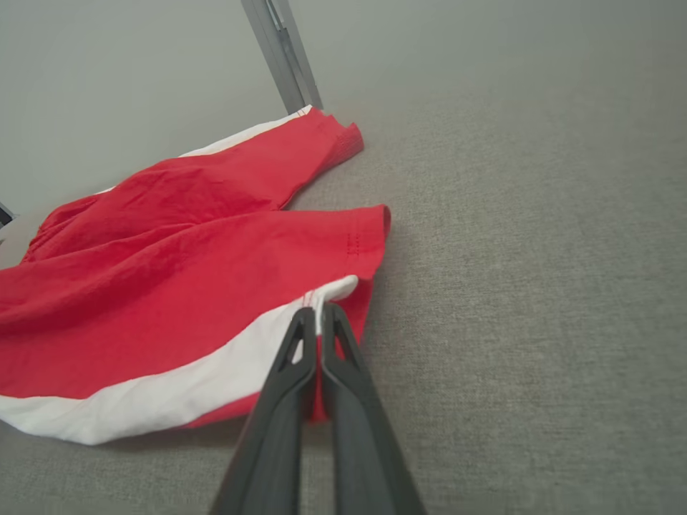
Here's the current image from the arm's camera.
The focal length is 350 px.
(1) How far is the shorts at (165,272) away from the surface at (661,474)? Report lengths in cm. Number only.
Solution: 24.8
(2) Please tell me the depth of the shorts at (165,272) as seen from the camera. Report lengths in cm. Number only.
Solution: 21.6
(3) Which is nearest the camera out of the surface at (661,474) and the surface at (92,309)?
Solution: surface at (661,474)
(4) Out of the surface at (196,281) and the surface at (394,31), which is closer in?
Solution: surface at (196,281)
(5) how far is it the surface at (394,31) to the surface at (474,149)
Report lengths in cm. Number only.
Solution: 45.8
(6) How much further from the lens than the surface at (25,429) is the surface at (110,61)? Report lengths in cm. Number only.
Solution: 51.5
